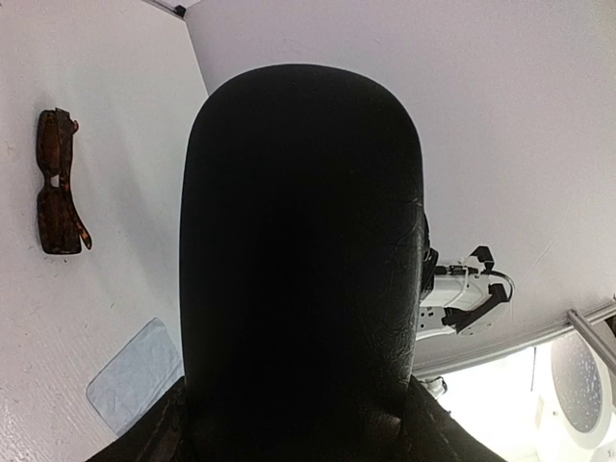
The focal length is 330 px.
Give me the range from the camera to the point at <97, 306>.
A. 563 mm
B. 273 mm
Answer:
B
Which is farther out, the point at <209, 372> or the point at <136, 372>?
A. the point at <136, 372>
B. the point at <209, 372>
Answer:
A
For this image, determine the depth of the point at <115, 271>.
A. 111 mm
B. 186 mm
C. 310 mm
D. 517 mm
Answer:
C
